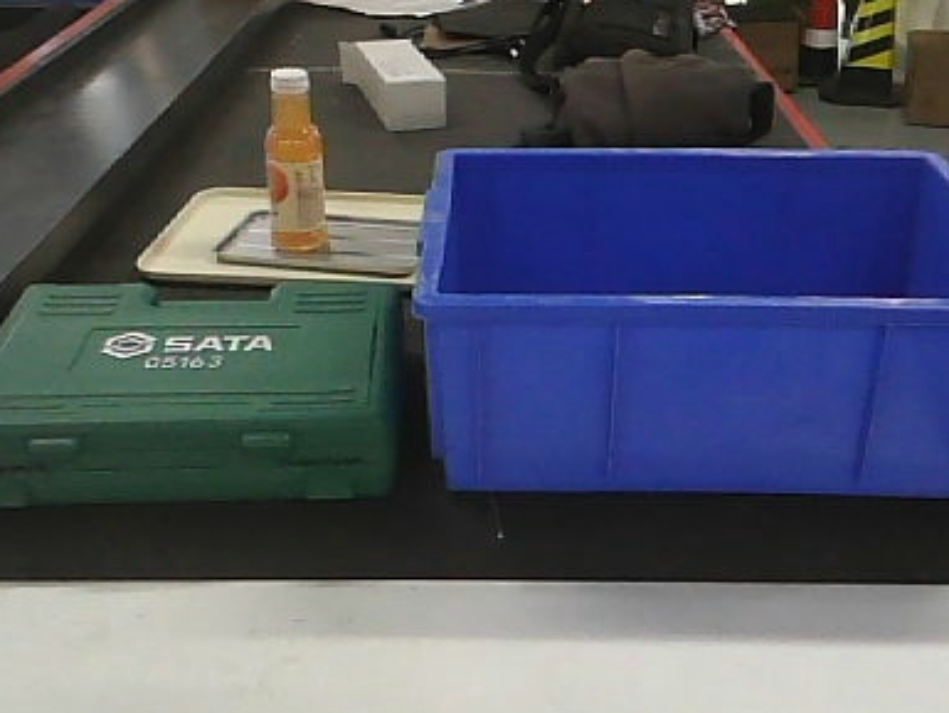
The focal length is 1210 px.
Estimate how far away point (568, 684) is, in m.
0.82
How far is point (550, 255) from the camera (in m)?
1.20
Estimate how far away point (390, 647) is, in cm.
85.2
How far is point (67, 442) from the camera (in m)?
0.91
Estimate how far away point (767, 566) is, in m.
0.92
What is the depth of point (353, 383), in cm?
96.3
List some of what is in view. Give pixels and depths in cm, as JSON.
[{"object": "black bag", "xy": [651, 11], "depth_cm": 212.0}, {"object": "dark brown cloth bundle", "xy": [642, 97], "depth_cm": 157.2}, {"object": "grey metal tray", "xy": [356, 243], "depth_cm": 138.7}, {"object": "large blue plastic bin", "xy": [627, 324], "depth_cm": 86.3}, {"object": "orange juice bottle", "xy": [294, 164], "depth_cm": 131.7}, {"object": "white rectangular box", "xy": [405, 92], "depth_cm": 176.9}]
